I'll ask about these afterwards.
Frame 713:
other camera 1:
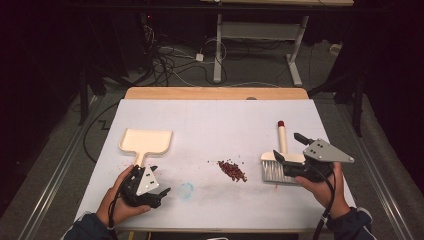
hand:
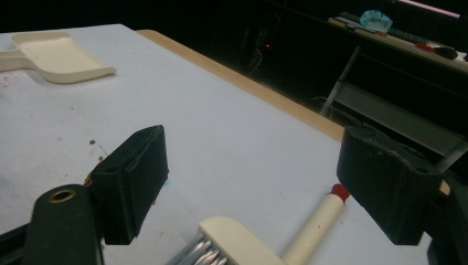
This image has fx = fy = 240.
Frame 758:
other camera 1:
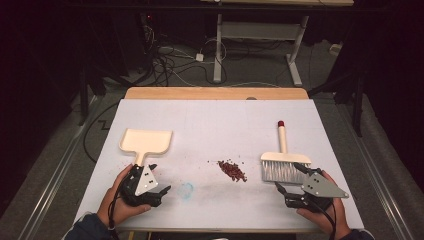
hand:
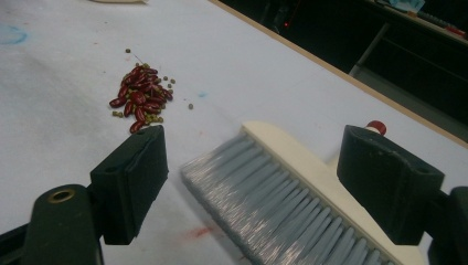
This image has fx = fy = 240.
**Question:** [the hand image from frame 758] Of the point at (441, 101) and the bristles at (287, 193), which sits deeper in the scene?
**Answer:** the point at (441, 101)

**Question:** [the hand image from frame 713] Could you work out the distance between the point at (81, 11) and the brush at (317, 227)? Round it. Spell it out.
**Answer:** one hundred ten centimetres

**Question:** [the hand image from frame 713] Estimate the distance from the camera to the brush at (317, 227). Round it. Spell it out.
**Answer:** twenty-six centimetres

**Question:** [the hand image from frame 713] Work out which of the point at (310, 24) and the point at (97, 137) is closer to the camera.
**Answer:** the point at (97, 137)

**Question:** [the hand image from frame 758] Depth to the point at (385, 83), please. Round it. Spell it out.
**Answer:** one hundred forty-nine centimetres

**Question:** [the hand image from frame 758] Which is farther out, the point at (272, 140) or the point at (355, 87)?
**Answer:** the point at (355, 87)

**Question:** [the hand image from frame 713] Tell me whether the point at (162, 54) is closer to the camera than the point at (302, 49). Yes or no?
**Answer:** yes

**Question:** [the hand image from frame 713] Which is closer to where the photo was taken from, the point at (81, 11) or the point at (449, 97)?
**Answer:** the point at (81, 11)

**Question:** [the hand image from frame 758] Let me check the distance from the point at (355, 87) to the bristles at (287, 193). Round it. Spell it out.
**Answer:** thirty-two centimetres

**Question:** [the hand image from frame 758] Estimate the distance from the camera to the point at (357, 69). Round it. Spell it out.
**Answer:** one hundred fifty-five centimetres

